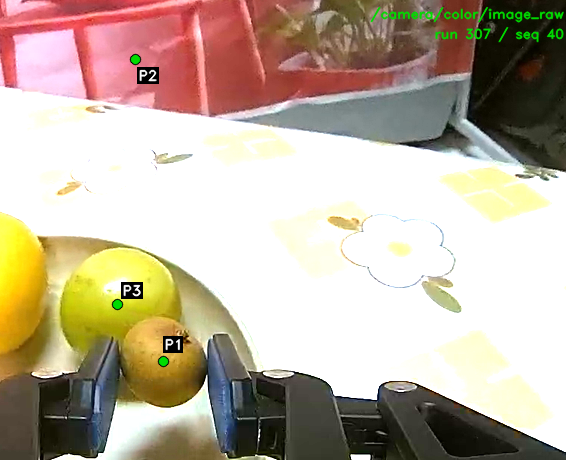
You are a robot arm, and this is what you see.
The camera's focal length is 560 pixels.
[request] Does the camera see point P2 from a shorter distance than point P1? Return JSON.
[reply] {"value": false}
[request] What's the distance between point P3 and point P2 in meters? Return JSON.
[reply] {"value_m": 0.781}
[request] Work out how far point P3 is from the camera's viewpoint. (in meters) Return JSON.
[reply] {"value_m": 0.188}
